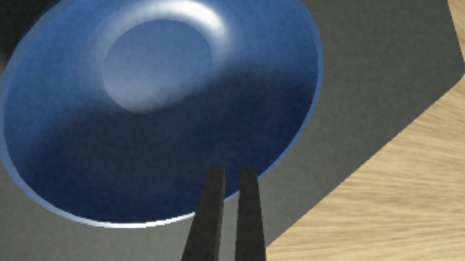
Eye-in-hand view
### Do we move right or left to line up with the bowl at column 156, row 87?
left

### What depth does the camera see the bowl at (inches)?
roughly 8.6 inches

